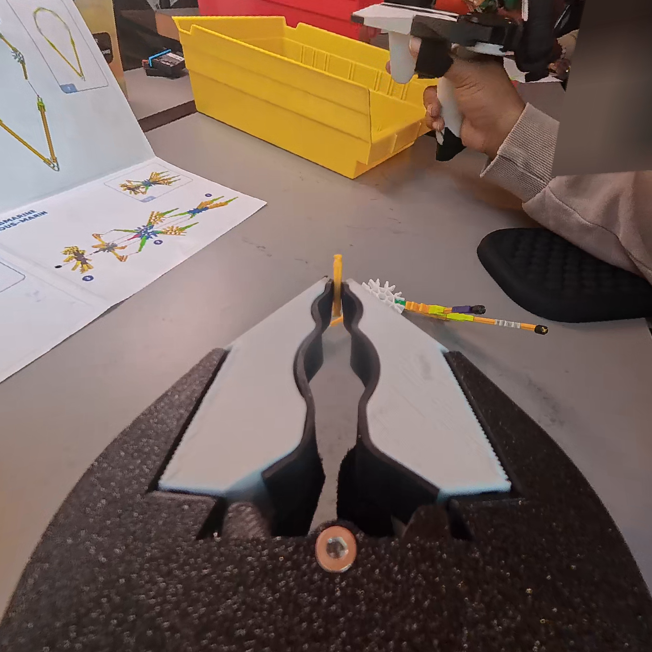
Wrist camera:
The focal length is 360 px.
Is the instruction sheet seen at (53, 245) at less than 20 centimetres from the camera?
No
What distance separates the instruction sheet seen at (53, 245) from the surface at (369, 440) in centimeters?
31.7 centimetres
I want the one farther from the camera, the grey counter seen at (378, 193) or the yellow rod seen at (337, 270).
The grey counter
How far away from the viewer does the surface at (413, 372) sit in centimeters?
8.9 centimetres
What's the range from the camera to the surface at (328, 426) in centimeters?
21.2 centimetres
